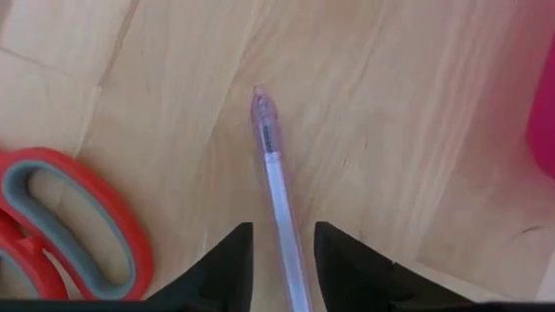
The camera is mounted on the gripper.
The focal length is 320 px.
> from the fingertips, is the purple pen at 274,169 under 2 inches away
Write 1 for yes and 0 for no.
1
